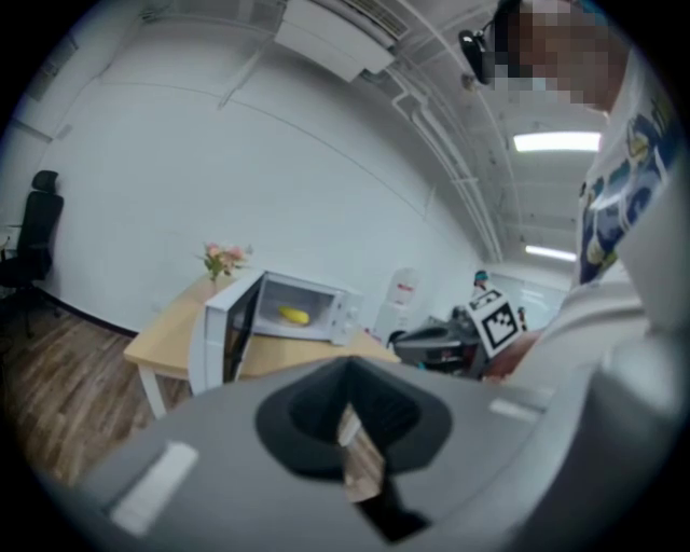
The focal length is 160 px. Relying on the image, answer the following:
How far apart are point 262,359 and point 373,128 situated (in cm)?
225.7

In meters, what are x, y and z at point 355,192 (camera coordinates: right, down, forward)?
(0.092, -0.819, 1.494)

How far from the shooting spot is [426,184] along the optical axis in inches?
82.89

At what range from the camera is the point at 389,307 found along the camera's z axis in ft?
6.266

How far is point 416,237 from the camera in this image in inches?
84.28

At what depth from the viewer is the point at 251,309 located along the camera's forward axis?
470 millimetres

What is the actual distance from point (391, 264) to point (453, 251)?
6.155ft

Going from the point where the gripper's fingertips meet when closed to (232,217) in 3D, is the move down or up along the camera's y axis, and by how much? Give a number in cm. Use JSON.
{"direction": "up", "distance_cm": 47.4}

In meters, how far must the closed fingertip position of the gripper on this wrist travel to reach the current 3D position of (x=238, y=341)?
0.408

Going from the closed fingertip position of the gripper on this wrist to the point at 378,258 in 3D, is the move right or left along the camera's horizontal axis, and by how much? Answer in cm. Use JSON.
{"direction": "right", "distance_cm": 36.8}

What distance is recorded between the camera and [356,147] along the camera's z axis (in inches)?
55.15

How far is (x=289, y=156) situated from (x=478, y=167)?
303.5 cm

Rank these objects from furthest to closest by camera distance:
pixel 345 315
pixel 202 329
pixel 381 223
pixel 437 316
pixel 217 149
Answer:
pixel 437 316 > pixel 381 223 > pixel 217 149 > pixel 345 315 > pixel 202 329

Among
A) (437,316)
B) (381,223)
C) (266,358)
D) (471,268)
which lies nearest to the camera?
(266,358)

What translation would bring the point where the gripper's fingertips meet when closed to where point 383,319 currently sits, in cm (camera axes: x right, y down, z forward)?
(45.3, 49.3, 182.9)

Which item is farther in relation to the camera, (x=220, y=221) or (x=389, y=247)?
(x=389, y=247)

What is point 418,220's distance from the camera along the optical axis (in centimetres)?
211.6

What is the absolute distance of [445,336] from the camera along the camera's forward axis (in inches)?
8.83

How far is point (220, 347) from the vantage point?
0.586ft

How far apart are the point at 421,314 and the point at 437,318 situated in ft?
1.974

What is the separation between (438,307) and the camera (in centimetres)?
294.2

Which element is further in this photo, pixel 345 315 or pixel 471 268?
pixel 471 268

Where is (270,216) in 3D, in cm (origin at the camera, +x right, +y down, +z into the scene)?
(-57.9, -45.5, 113.8)

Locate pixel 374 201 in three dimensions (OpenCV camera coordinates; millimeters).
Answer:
(309, -801, 1640)

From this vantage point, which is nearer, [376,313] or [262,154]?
[262,154]

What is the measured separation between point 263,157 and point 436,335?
4.893 feet

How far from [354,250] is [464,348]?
4.812 feet
